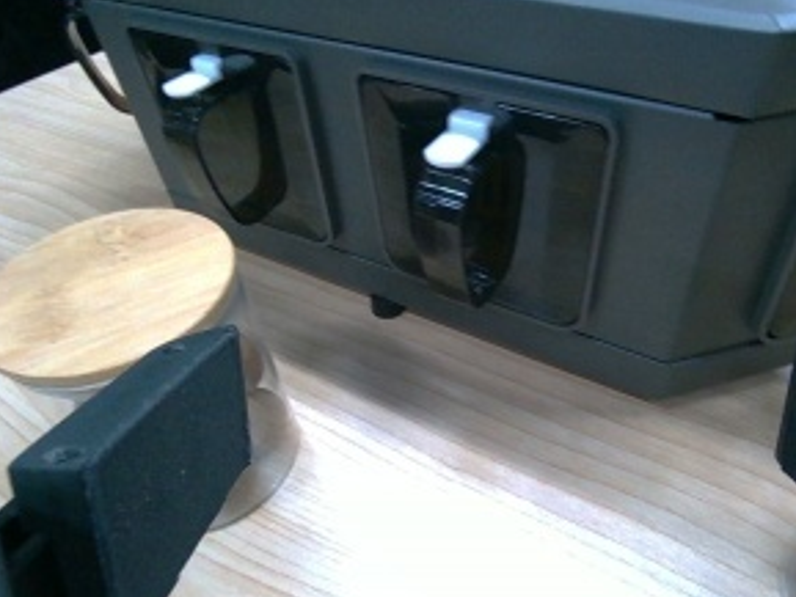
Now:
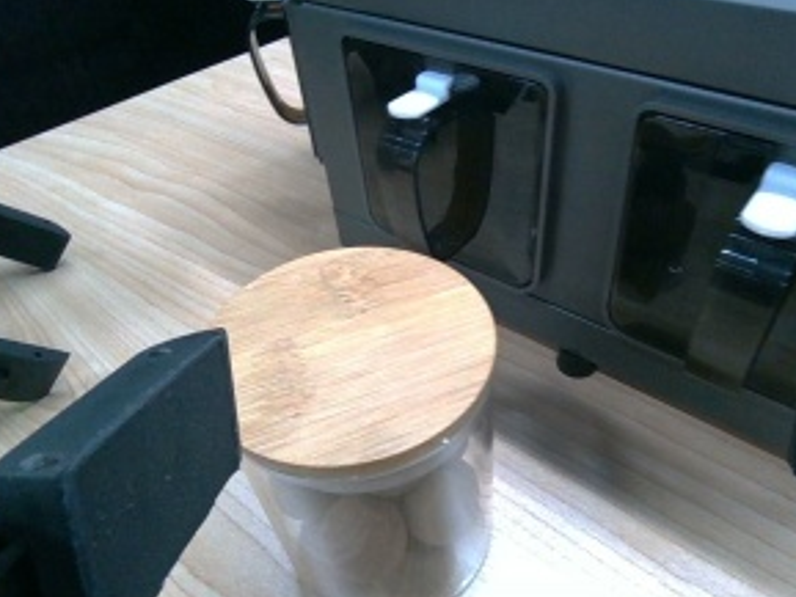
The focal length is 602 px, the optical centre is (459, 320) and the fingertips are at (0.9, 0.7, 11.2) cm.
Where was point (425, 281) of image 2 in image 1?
[183, 232]
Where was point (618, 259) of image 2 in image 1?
[378, 205]
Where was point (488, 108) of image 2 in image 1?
[258, 84]
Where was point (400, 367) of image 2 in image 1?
[146, 298]
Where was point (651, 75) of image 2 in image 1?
[360, 44]
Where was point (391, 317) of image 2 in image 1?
[148, 262]
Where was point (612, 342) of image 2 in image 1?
[397, 279]
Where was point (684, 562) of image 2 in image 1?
[458, 455]
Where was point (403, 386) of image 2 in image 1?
[145, 312]
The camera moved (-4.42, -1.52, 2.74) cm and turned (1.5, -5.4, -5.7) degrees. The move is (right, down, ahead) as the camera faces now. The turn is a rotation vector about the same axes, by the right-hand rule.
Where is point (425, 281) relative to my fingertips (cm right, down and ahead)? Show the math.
Match in image 1: (183, 232)
Lens distortion: small
With the camera's turn undone = (183, 232) rotated by (-1.5, 5.4, 5.7) degrees = (259, 228)
Parallax in x = 259 - 425 = -166 px
Pixels from centre = 259 - 459 = -200 px
Depth = (focal length * move right - pixels from centre * move ahead) / parallax = (602 * (-4.42) - (-200) * 2.74) / (-166) = (-2660.84 - (-548)) / (-166) = -2112.84 / (-166) = 12.7 cm
Right of the camera = (x - centre x) * depth / focal length = (425 - 459) * 12.7 / 602 = -0.7 cm
Down from the camera = (y - centre y) * depth / focal length = (281 - 320) * 12.7 / 602 = -0.8 cm
Offset = (right, down, depth) - fingertips = (-0.7, -0.8, 12.7) - (0.9, 0.7, 11.2) = (-1.6, -1.5, 1.5) cm
Is that point where the fingertips would close? no
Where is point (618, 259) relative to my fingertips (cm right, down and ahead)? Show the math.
Match in image 1: (378, 205)
Lens distortion: small
With the camera's turn undone = (378, 205) rotated by (-1.5, 5.4, 5.7) degrees = (446, 217)
Parallax in x = 446 - 618 = -172 px
Pixels from centre = 446 - 459 = -13 px
Depth = (focal length * move right - pixels from centre * move ahead) / parallax = (602 * (-4.42) - (-13) * 2.74) / (-172) = (-2660.84 - (-35.62)) / (-172) = -2625.22 / (-172) = 15.3 cm
Right of the camera = (x - centre x) * depth / focal length = (618 - 459) * 15.3 / 602 = 4.0 cm
Down from the camera = (y - centre y) * depth / focal length = (259 - 320) * 15.3 / 602 = -1.6 cm
Offset = (right, down, depth) - fingertips = (4.0, -1.6, 15.3) - (0.9, 0.7, 11.2) = (3.1, -2.3, 4.1) cm
Is that point where the fingertips would close? no
